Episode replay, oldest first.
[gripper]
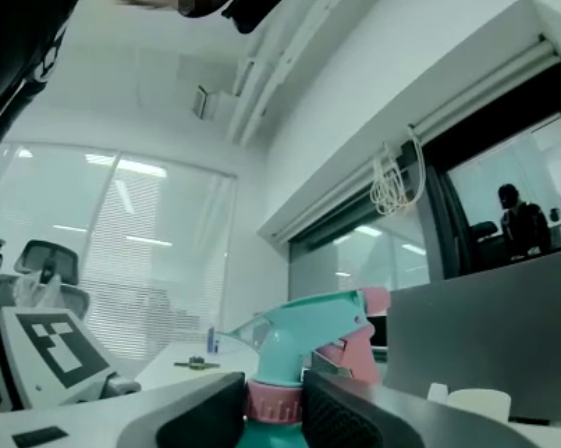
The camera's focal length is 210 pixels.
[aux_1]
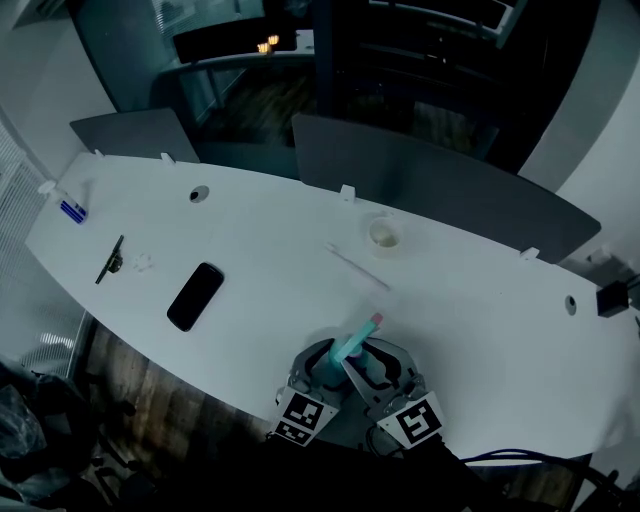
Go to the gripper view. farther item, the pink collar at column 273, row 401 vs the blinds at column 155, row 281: the blinds
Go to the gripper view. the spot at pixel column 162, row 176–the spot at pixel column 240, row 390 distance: 6.7 ft
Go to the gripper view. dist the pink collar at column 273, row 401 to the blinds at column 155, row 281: 5.5 ft
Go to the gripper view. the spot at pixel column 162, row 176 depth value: 5.8 ft
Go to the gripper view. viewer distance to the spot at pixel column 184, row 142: 6.5 ft
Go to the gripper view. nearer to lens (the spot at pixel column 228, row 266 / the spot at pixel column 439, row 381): the spot at pixel column 439, row 381
